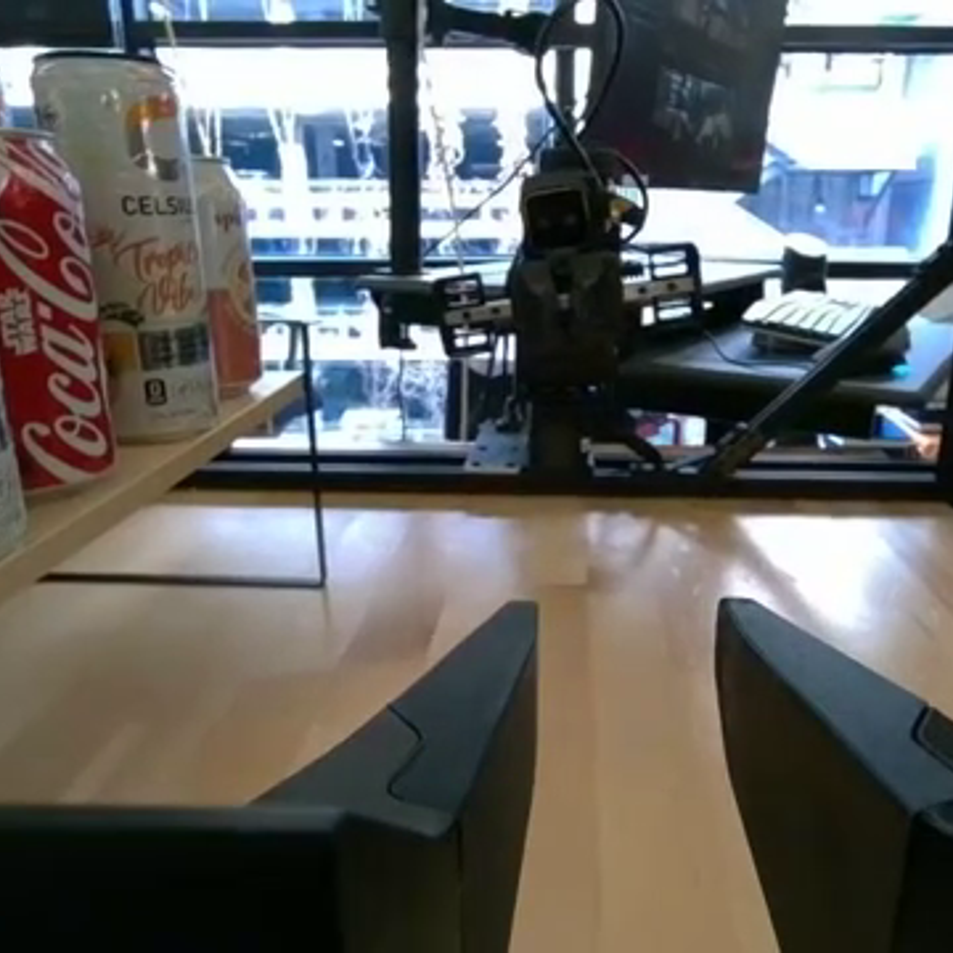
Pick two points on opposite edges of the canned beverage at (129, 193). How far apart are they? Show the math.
Real size ≈ 15.5 cm
Opposite edges: (94, 53), (190, 435)
Size in pixels = sqrt((190 - 94)^2 + (435 - 53)^2) = 394 px
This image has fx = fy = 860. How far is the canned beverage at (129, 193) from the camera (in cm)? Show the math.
Distance = focal length * real size / size in pixels = 860 * 15.5 / 394 = 33.8 cm
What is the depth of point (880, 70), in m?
3.243
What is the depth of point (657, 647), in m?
0.504
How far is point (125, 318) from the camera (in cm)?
35.5
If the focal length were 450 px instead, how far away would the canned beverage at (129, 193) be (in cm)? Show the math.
Distance = focal length * real size / size in pixels = 450 * 15.5 / 394 = 17.7 cm
